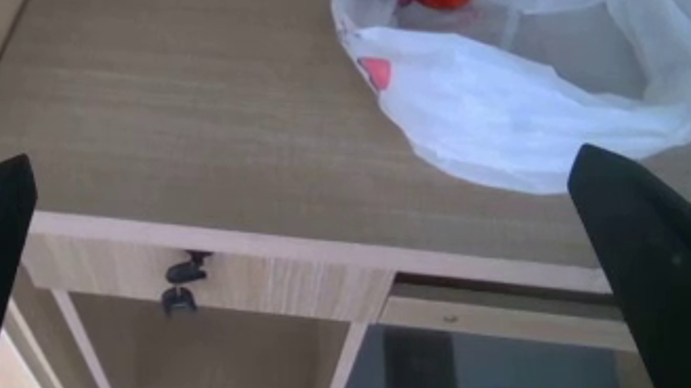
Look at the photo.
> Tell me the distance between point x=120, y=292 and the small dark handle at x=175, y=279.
approx 77 millimetres
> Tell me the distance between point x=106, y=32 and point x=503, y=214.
approx 333 millimetres
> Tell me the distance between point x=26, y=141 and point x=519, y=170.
approx 339 millimetres
